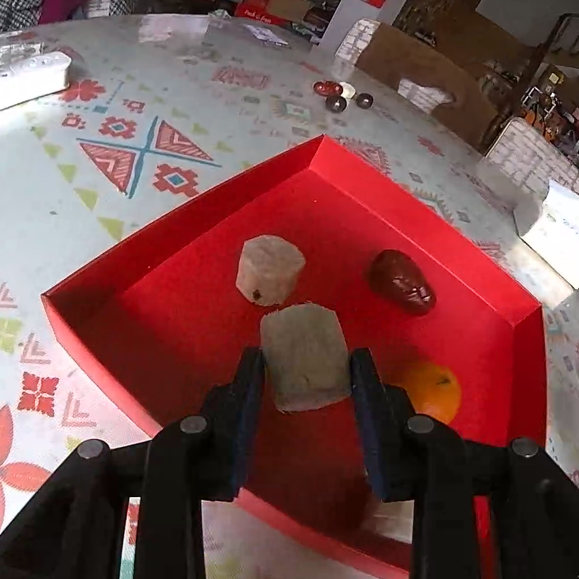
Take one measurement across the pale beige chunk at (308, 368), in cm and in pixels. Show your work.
True size ≈ 3.8 cm
Endpoints: (294, 305), (318, 408)
Size in pixels = sqrt((318 - 294)^2 + (408 - 305)^2) = 106 px
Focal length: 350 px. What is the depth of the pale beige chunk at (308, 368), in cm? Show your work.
Depth = focal length * true size / size in pixels = 350 * 3.8 / 106 = 12.5 cm
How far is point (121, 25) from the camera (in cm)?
38.9
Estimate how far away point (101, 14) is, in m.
0.65
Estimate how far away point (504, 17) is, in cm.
310.7
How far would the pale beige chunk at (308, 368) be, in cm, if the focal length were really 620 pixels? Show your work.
Depth = focal length * true size / size in pixels = 620 * 3.8 / 106 = 22.2 cm
